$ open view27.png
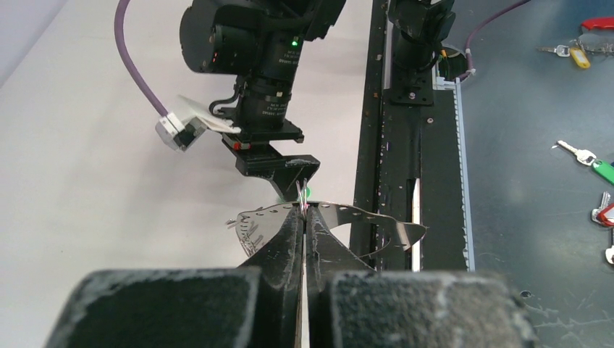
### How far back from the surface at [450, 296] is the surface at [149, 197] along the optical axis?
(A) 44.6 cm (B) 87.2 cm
(A) 44.6 cm

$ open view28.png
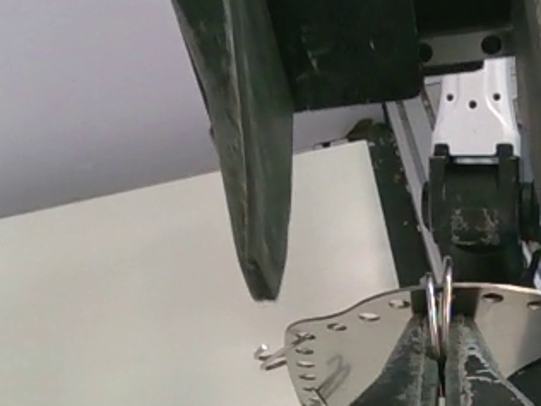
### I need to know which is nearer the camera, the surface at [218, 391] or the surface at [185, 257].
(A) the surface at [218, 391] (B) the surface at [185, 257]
(A) the surface at [218, 391]

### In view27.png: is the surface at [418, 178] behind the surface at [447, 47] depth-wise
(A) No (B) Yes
(A) No

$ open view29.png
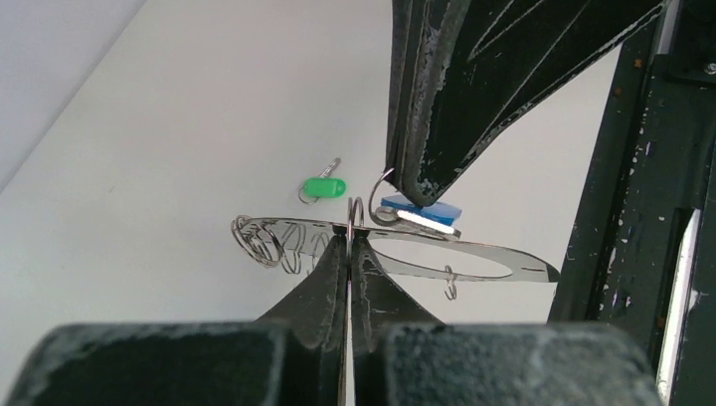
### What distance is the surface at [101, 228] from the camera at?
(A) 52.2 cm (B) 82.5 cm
(A) 52.2 cm

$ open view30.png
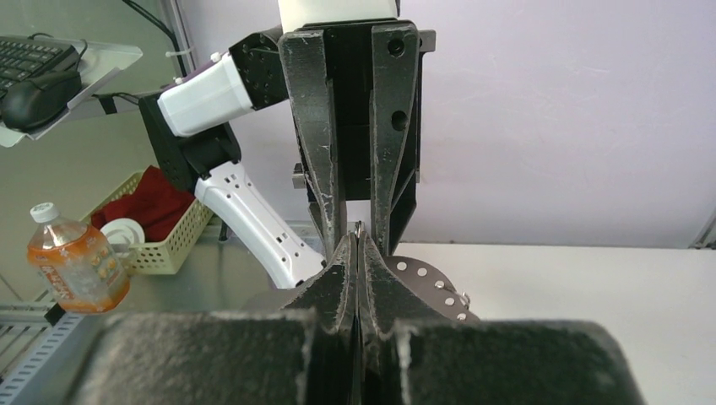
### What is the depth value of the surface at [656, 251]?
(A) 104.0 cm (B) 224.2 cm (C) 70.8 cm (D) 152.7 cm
(C) 70.8 cm

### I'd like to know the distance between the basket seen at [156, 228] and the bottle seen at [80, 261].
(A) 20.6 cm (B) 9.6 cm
(A) 20.6 cm

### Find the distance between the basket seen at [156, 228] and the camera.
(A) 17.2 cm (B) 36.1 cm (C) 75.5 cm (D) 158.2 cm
(C) 75.5 cm

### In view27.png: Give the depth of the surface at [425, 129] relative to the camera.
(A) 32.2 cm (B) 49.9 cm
(B) 49.9 cm

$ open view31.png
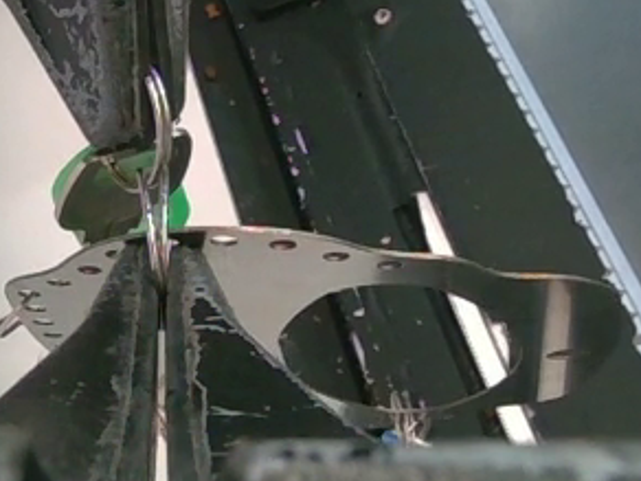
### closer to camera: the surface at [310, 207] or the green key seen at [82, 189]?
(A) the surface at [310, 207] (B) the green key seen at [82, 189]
(B) the green key seen at [82, 189]

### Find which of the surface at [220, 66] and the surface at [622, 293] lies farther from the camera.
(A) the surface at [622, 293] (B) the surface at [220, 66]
(B) the surface at [220, 66]

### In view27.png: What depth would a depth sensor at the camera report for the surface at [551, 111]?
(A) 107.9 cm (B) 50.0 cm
(B) 50.0 cm

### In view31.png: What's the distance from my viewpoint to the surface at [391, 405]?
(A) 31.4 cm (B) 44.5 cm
(B) 44.5 cm

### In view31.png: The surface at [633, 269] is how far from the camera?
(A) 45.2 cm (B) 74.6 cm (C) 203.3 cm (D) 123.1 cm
(A) 45.2 cm

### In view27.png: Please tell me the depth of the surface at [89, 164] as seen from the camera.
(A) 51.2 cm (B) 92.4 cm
(A) 51.2 cm

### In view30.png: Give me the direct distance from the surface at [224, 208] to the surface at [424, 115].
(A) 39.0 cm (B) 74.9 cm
(A) 39.0 cm

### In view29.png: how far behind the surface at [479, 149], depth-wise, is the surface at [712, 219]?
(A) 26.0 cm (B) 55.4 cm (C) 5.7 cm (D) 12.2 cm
(A) 26.0 cm

